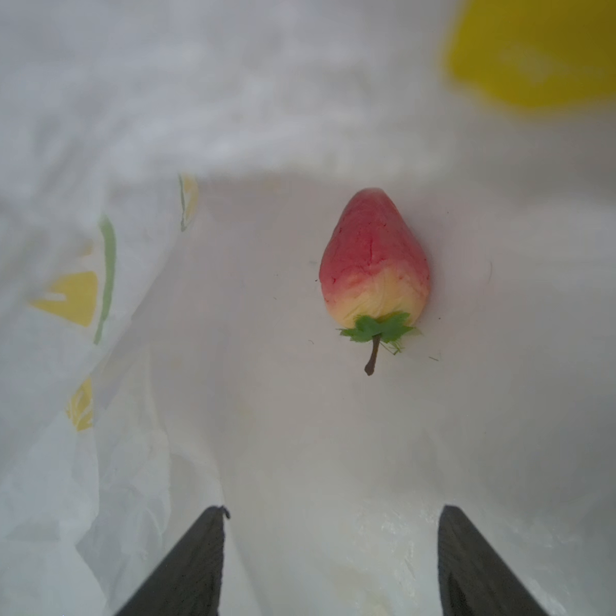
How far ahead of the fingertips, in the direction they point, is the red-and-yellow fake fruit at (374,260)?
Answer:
8.8 cm
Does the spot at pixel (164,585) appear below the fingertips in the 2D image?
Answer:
Yep
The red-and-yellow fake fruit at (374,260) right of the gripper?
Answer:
Yep
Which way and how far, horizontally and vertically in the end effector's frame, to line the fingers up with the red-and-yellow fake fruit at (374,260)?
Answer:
Right: 3.5 cm, up: 3.7 cm
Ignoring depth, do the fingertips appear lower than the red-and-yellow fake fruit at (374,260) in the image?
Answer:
Yep
